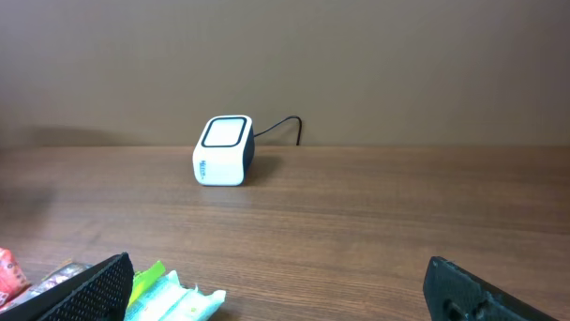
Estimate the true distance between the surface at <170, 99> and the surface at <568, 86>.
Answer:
73.5 cm.
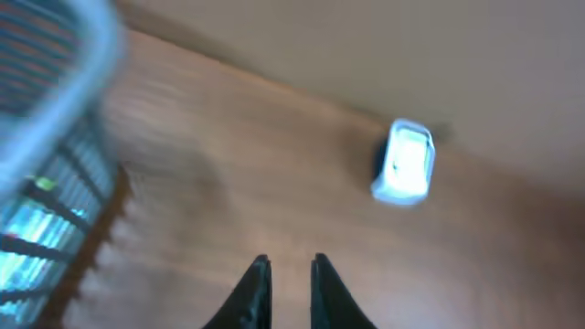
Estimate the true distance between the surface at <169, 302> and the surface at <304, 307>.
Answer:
19.2 cm.
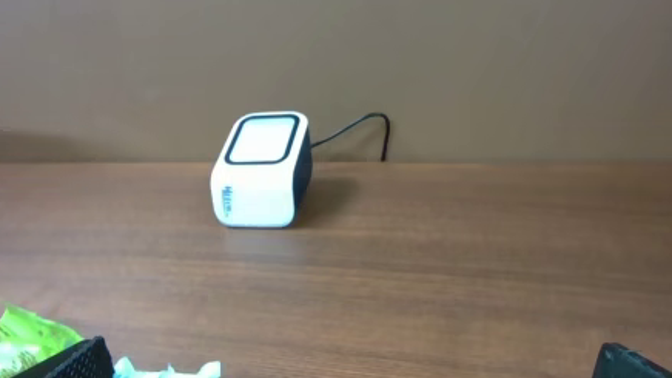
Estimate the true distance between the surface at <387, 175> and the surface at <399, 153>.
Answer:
4.9 cm.
